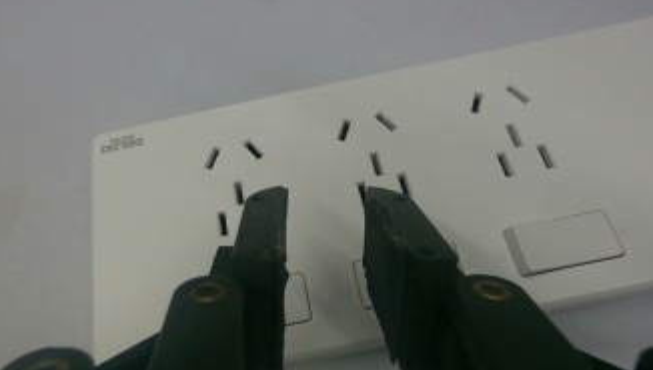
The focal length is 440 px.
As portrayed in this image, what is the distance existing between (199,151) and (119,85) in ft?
0.237

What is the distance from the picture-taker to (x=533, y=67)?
152 millimetres

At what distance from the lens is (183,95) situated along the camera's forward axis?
181 millimetres

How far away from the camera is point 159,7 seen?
0.202 meters

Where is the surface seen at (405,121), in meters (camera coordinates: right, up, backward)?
(0.025, 0.021, -0.145)

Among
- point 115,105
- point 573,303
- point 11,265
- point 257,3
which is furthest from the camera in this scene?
point 257,3

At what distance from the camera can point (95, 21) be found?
7.87 inches

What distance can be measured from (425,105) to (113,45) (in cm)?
14.4

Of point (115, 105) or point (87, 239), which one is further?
point (115, 105)

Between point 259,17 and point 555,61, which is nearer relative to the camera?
point 555,61

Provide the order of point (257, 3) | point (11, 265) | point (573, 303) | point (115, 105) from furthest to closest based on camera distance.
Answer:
point (257, 3), point (115, 105), point (11, 265), point (573, 303)

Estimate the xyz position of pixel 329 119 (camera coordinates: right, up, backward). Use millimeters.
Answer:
(1, 22, -146)

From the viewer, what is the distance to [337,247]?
0.128 meters

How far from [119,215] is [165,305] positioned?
34 millimetres

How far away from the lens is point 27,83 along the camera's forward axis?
0.186 metres

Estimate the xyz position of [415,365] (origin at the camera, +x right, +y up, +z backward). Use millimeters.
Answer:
(16, -32, -77)

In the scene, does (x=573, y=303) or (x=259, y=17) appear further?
(x=259, y=17)

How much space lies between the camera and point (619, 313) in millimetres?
143

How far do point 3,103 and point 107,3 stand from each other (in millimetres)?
68

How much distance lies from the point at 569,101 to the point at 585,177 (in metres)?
0.027

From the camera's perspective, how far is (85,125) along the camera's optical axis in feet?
0.578

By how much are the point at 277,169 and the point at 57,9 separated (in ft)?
0.514

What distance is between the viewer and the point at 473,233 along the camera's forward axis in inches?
5.07
